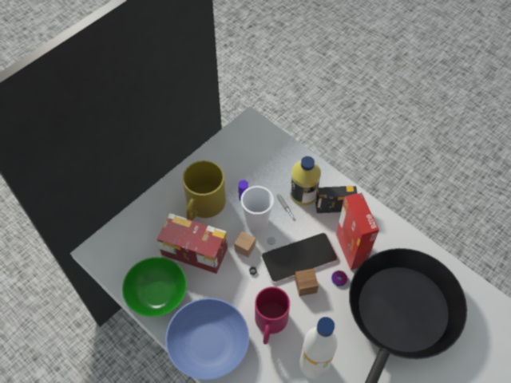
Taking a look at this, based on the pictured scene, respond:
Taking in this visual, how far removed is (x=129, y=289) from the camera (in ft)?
4.21

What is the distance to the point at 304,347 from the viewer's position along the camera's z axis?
1.11 meters

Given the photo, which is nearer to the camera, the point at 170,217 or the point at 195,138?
the point at 170,217

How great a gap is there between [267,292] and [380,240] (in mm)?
302

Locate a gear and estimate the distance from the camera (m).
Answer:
[339, 274], 1.318 m

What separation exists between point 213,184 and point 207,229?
17.1cm

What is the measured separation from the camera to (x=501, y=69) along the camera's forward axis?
8.571 feet

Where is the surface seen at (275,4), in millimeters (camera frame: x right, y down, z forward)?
(94, -860, 2816)

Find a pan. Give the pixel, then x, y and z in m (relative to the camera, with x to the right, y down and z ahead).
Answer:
(406,306), at (0.318, 0.241, 1.287)

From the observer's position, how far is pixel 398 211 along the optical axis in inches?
88.43

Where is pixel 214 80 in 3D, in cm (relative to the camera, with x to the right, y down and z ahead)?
(-10.9, -29.2, 161.8)

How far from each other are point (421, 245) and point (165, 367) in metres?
0.98

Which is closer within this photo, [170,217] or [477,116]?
[170,217]

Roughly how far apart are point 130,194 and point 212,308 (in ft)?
1.68

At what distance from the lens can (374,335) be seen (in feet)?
4.11

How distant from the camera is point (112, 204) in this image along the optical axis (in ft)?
5.29

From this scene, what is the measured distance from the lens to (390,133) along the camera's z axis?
7.975 ft

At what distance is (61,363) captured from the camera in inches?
76.77

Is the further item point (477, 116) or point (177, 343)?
point (477, 116)
